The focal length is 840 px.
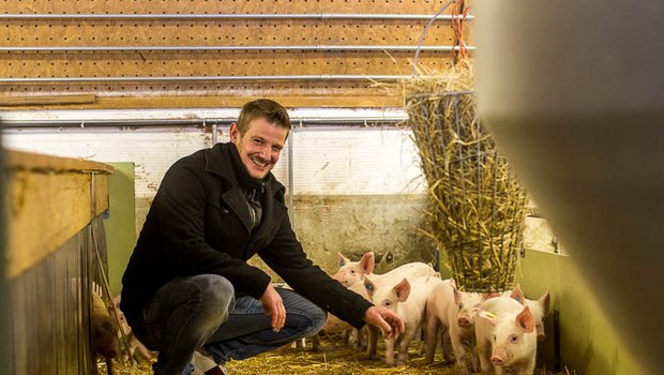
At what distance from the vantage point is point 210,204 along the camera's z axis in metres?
3.39

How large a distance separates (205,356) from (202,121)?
2.91 metres

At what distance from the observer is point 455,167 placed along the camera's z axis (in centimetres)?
362

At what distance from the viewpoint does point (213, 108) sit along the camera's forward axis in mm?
6168

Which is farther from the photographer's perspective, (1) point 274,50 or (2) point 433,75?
(1) point 274,50

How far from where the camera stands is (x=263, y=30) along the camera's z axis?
6.29 meters

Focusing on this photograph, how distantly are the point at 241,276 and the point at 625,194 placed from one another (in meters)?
2.69

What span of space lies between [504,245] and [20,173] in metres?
3.01

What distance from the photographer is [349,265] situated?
5691 millimetres

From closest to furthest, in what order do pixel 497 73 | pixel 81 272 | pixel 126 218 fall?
pixel 497 73 < pixel 81 272 < pixel 126 218

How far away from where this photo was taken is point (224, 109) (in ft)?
20.3

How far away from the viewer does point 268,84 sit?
6.33 meters

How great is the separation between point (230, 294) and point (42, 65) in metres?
3.67

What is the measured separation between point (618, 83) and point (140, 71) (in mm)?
5899

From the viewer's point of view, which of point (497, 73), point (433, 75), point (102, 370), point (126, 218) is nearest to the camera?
point (497, 73)

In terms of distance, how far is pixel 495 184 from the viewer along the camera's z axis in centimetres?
361

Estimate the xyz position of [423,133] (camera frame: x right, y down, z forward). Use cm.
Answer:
(40, -24, 367)

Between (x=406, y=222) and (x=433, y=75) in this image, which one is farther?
(x=406, y=222)

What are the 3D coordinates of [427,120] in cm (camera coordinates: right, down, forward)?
(42, -29, 365)

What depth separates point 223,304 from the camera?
3.18 metres

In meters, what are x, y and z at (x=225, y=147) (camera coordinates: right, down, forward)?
(-0.45, -0.17, 3.54)

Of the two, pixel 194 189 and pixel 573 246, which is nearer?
pixel 573 246

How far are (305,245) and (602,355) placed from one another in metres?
2.64
